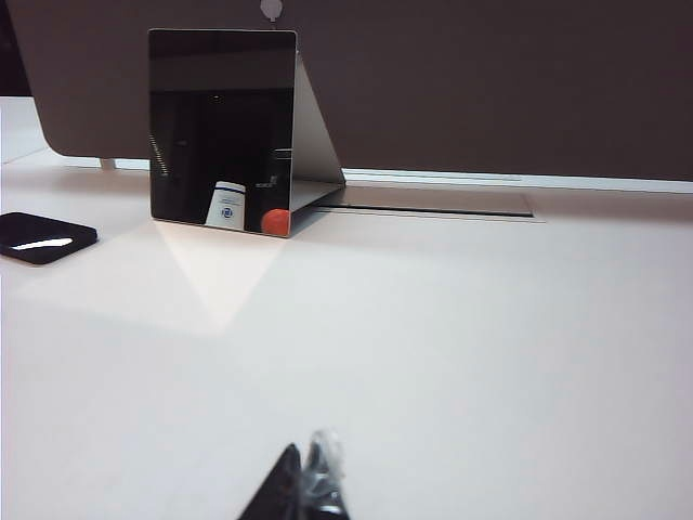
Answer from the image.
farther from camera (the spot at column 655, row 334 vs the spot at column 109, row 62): the spot at column 109, row 62
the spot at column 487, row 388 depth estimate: 356 millimetres
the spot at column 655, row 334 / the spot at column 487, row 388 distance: 174 millimetres
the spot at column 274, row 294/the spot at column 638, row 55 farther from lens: the spot at column 638, row 55
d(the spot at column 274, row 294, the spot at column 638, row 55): 586 millimetres
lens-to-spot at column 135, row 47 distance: 748 millimetres
